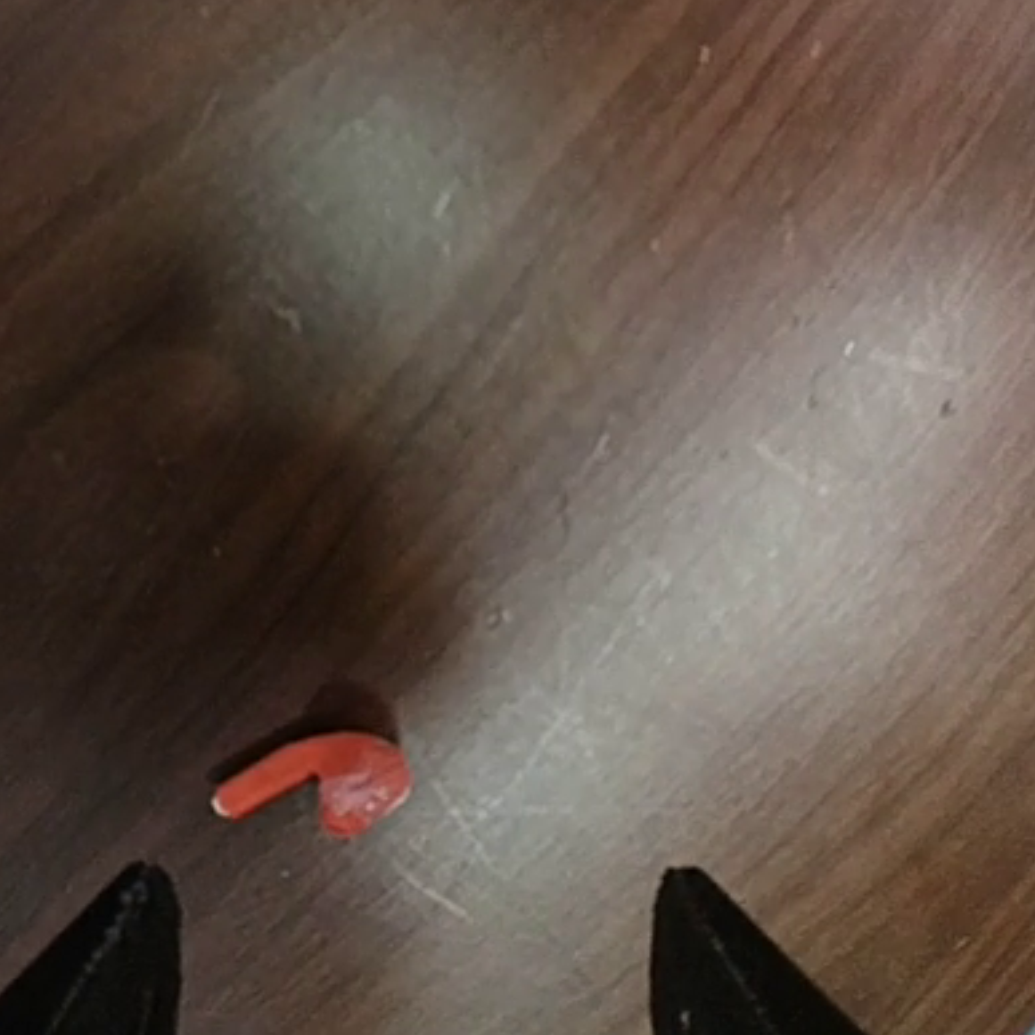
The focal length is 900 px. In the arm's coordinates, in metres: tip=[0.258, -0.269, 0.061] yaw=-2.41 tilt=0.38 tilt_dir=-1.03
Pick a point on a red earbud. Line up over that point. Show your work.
Red earbud: at (365, 782)
Going straight down, the gripper lands at: (394, 775)
Gap right in the picture ≈ -0.005 m
Gap up in the picture ≈ 0.000 m
Picture right, in the arm's axes = (cos(yaw), sin(yaw)) = (cos(-2.41), sin(-2.41)) = (-0.744, -0.668)
Picture up, in the arm's axes = (-sin(yaw), cos(yaw)) = (0.668, -0.744)
Move = gap right × picture right + gap up × picture up = -0.005 × (-0.744, -0.668) + 0.000 × (0.668, -0.744) = (0.004, 0.003) m
Goal = tip + move = (0.258, -0.269) + (0.004, 0.003) = (0.262, -0.266) m
Length of the move = √(0.004² + 0.003²) = 0.005 m
Lined up before the move (within 0.02 m)? 0.005 < 0.02, so yes
